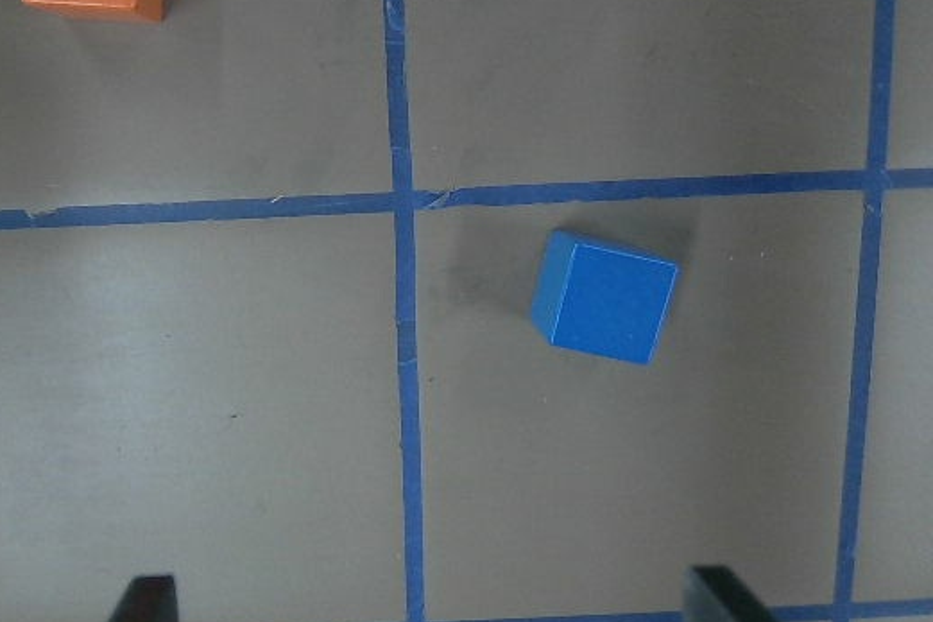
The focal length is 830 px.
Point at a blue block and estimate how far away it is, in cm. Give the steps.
Pixel: (600, 302)
Endpoints: (540, 283), (664, 315)
Size in the image = sqrt((664 - 540)^2 + (315 - 283)^2) = 128 px
Physical size: about 6.0 cm
Depth = focal length * physical size / size in the image = 830 * 6.0 / 128 = 38.9 cm
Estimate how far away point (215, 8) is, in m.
0.400
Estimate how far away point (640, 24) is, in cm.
40.2
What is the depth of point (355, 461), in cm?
44.4
